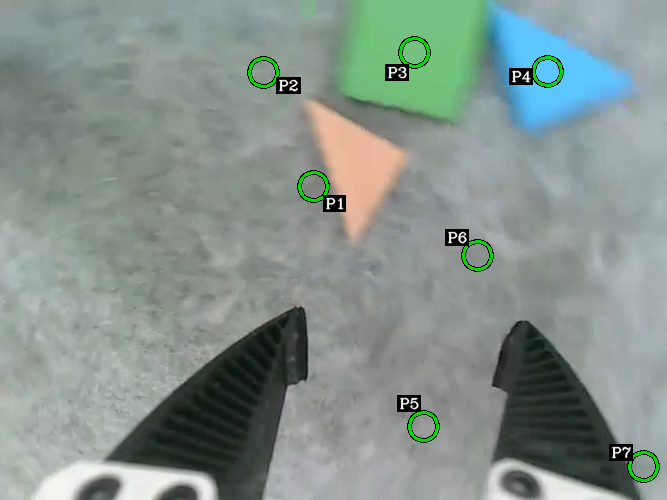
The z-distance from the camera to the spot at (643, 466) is 22.1 centimetres.
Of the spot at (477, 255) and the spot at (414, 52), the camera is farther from the spot at (477, 255).
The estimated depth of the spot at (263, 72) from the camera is 14.1 centimetres.
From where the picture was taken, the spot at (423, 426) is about 20.8 centimetres away.
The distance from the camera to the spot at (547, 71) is 13.5 centimetres.
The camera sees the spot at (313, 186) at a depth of 15.7 centimetres.
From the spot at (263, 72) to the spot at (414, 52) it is 4.5 centimetres.
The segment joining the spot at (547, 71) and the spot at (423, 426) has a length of 15.0 centimetres.
